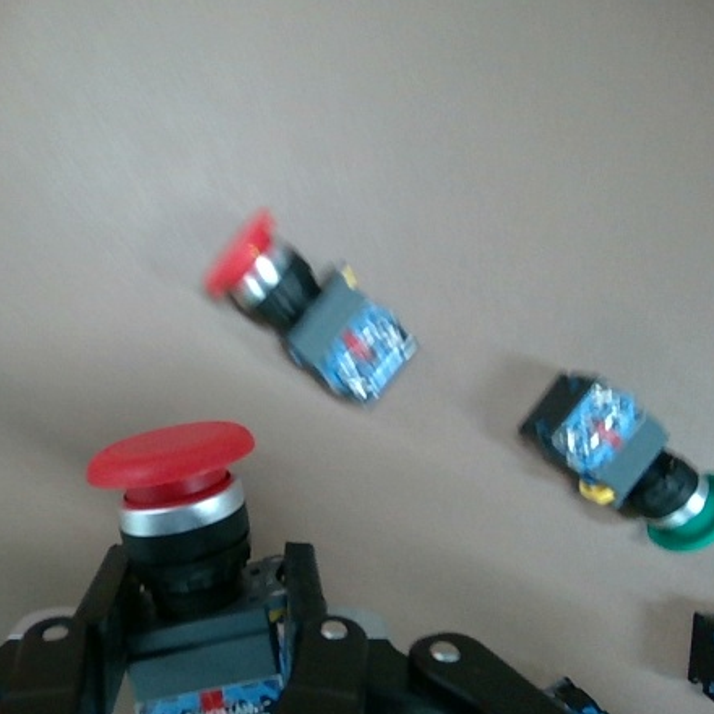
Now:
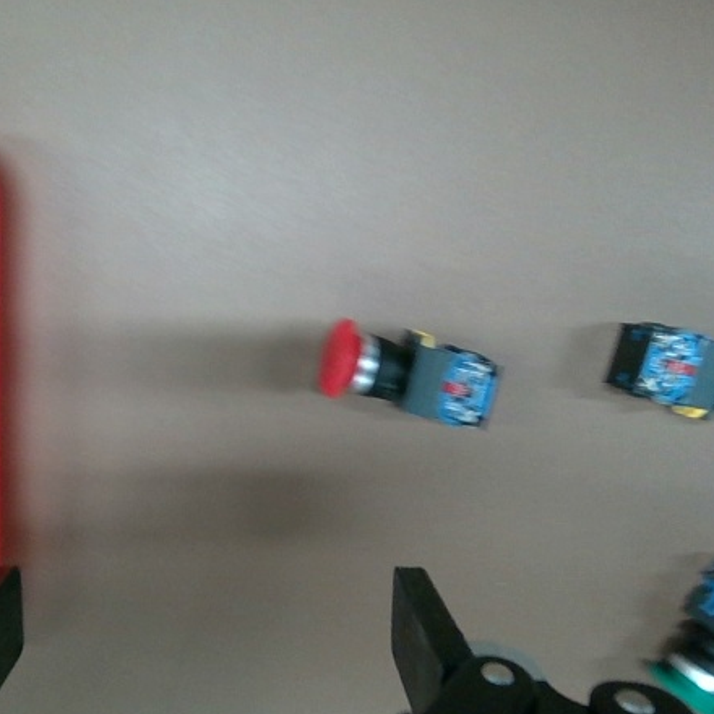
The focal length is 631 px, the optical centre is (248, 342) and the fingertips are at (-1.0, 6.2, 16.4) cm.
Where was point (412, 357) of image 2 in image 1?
[322, 290]
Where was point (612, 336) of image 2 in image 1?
[547, 381]
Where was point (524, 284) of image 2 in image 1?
[479, 278]
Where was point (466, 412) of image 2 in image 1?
[357, 378]
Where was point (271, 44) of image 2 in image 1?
out of view
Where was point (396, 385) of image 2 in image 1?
[292, 308]
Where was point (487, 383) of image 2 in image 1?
[394, 357]
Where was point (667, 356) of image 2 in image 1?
[598, 416]
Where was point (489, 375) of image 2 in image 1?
[399, 349]
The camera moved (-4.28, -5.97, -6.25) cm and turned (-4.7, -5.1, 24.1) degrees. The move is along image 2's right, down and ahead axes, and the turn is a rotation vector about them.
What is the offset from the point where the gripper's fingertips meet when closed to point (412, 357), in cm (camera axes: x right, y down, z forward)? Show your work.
In image 1: (322, 290)
Lens distortion: small
With the camera's turn undone = (322, 290) rotated by (4.7, 5.1, -24.1) degrees = (340, 200)
Disparity in y = 200 − 357 = -157 px
Pixels from centre = 200 − 342 = -142 px
Depth = (focal length × move down − pixels from centre × move ahead) ÷ disparity = (631 × (-5.97) − (-142) × (-6.25)) ÷ (-157) = (-3767.07 − 887.5) ÷ (-157) = -4654.57 ÷ (-157) = 29.6 cm
Right of the camera = (x − centre x) × depth ÷ focal length = (412 − 248) × 29.6 ÷ 631 = 7.7 cm
Down from the camera = (y − centre y) × depth ÷ focal length = (357 − 342) × 29.6 ÷ 631 = 0.7 cm
Offset = (right, down, depth) − fingertips = (7.7, 0.7, 29.6) − (-1.0, 6.2, 16.4) = (8.7, -5.5, 13.2) cm
Between the fingers? no
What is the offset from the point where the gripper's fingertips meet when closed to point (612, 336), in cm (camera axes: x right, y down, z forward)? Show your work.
In image 1: (547, 381)
Lens distortion: small
With the camera's turn undone = (547, 381) rotated by (4.7, 5.1, -24.1) degrees = (598, 187)
Disparity in y = 187 − 336 = -149 px
Pixels from centre = 187 − 342 = -155 px
Depth = (focal length × move down − pixels from centre × move ahead) ÷ disparity = (631 × (-5.97) − (-155) × (-6.25)) ÷ (-149) = (-3767.07 − 968.75) ÷ (-149) = -4735.82 ÷ (-149) = 31.8 cm
Right of the camera ≈ 18.5 cm
Down from the camera ≈ -0.3 cm
Offset = (right, down, depth) − fingertips = (18.5, -0.3, 31.8) − (-1.0, 6.2, 16.4) = (19.5, -6.5, 15.4) cm
Between the fingers? no
